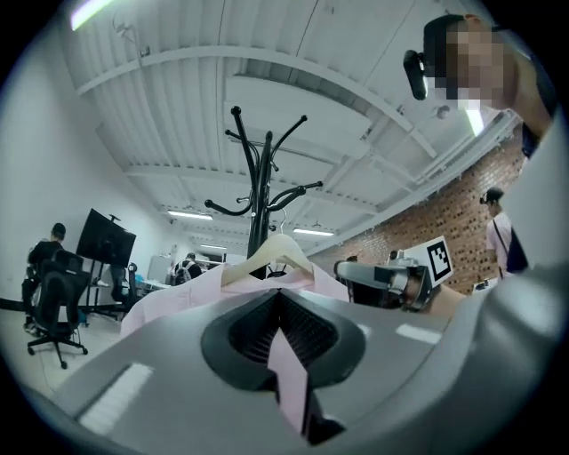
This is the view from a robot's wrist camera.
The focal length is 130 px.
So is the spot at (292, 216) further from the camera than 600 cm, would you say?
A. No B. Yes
A
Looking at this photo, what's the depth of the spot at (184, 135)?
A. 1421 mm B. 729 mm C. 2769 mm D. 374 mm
A
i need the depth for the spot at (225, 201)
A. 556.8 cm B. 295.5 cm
B
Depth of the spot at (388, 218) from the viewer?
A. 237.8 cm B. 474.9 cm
A
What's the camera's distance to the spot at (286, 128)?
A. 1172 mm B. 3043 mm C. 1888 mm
A
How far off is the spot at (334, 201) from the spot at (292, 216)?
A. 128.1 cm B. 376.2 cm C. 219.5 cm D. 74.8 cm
A
